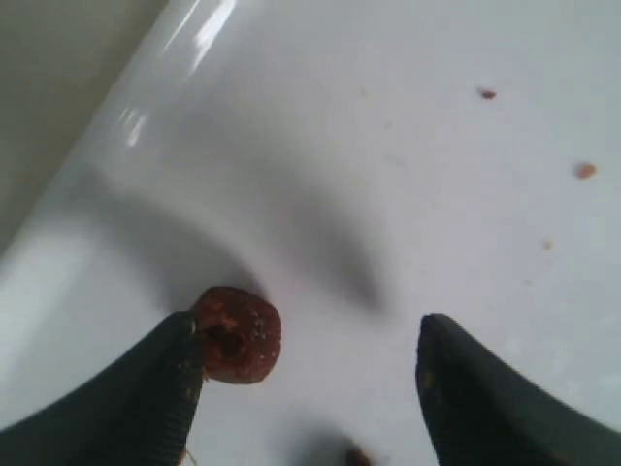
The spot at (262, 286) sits 14.6cm from the camera.
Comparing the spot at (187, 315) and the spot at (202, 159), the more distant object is the spot at (202, 159).
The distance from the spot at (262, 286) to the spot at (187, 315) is 3.5cm.
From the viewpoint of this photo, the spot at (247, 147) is 14.3cm away.
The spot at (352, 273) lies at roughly 14.1cm from the camera.
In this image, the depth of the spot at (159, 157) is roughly 14.7cm.
